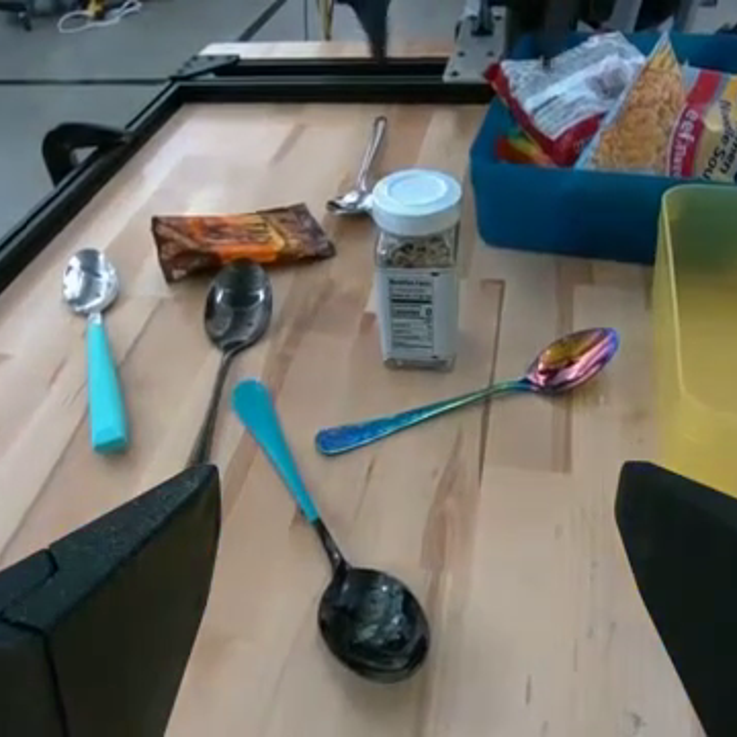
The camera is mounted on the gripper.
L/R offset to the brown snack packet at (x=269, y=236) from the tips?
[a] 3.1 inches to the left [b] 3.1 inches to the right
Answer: [a] 3.1 inches to the left
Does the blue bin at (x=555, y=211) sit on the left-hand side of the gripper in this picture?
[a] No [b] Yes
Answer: [a] No
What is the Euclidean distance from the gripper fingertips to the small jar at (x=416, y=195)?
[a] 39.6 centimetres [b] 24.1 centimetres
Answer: [b] 24.1 centimetres
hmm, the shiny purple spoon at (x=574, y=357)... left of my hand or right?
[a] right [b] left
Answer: [a] right
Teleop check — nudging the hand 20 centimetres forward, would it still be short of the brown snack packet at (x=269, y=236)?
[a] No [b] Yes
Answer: [b] Yes
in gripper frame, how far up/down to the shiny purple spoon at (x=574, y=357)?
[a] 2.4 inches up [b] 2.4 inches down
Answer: [b] 2.4 inches down
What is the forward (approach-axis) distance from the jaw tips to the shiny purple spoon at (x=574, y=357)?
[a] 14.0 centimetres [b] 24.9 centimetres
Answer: [b] 24.9 centimetres
